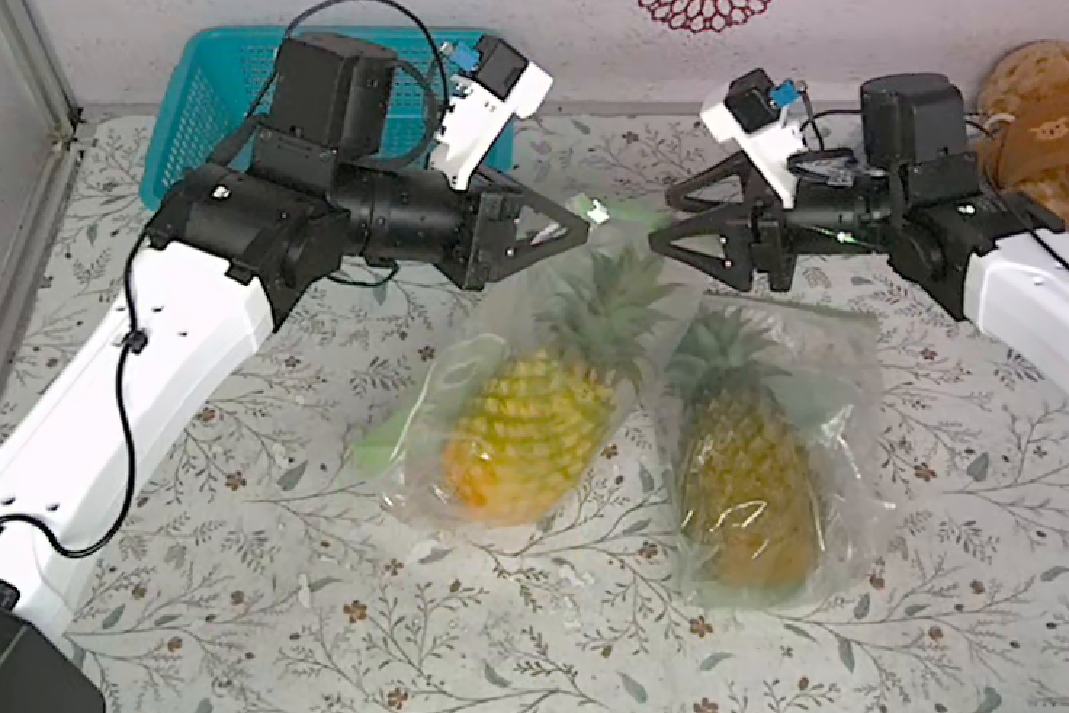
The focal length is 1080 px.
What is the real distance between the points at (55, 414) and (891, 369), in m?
0.78
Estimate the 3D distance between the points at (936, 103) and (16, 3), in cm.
92.0
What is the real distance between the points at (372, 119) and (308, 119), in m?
0.04
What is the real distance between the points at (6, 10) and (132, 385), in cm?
79.4
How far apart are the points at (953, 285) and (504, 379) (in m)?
0.36
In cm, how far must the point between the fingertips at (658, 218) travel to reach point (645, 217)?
2.5
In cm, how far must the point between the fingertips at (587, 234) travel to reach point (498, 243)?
9.4
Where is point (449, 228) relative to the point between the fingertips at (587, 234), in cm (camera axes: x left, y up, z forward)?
8.6, 0.5, -6.7
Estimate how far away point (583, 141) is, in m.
1.22
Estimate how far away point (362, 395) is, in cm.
100.7
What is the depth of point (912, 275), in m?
0.67
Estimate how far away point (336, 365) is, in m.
1.03
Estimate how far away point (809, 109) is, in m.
0.71
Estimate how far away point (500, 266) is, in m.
0.67
